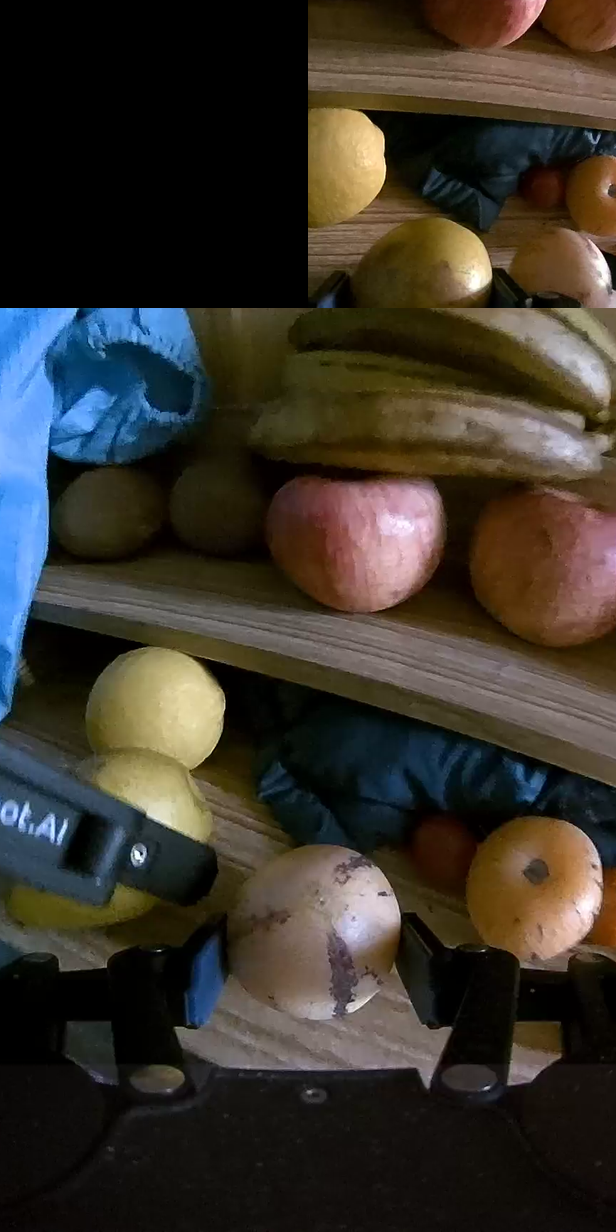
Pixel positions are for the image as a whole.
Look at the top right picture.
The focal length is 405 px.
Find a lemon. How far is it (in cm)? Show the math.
Pixel: (319, 167)
Edges: (318, 108), (318, 227)
Span in the image = 227 - 108 = 119 px
Actual span: about 4.9 cm
Depth = focal length * actual span / span in the image = 405 * 4.9 / 119 = 16.7 cm
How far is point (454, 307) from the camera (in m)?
0.119
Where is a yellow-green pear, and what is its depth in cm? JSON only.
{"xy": [422, 297], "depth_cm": 11.8}
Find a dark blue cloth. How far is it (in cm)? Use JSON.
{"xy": [523, 158], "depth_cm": 20.5}
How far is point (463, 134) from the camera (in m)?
0.192
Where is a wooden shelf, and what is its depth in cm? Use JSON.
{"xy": [360, 66], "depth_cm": 15.8}
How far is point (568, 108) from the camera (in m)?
0.184
